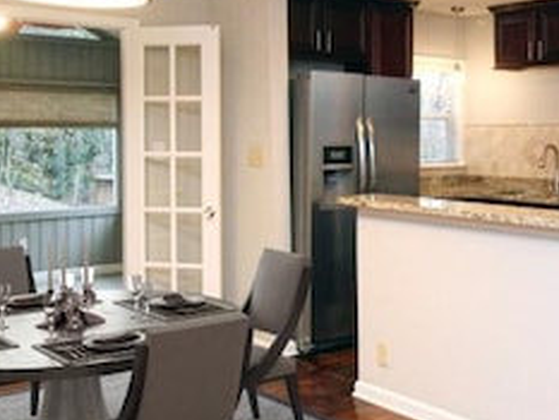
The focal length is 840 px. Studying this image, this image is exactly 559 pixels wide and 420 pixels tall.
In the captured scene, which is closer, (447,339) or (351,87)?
(447,339)

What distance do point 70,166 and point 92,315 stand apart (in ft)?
18.4

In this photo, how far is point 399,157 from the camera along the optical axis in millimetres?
5579

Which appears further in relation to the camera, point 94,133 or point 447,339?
point 94,133

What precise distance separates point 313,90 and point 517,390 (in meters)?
2.38

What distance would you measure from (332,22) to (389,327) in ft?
7.47

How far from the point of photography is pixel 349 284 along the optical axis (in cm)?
552

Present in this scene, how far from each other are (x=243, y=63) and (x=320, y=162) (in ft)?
2.64

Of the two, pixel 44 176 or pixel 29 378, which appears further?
pixel 44 176

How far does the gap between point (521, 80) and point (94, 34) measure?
4324 millimetres

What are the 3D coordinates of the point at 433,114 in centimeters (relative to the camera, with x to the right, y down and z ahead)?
(129, -81, 690)

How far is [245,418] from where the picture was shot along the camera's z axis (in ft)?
13.6

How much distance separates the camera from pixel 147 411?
2.66 metres

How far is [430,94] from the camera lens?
688 cm

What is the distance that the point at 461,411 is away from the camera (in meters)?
3.80

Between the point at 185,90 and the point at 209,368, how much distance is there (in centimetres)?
293

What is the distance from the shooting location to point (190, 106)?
5331mm

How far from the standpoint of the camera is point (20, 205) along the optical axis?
8.53 m

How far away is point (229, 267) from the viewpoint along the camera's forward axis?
222 inches

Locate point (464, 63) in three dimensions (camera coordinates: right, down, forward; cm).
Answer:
(157, -124, 692)

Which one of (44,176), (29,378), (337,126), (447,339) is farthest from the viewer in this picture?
(44,176)

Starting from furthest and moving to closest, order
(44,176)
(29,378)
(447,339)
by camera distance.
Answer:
1. (44,176)
2. (447,339)
3. (29,378)

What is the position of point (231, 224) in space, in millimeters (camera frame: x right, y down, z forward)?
(-283, 86, 5606)
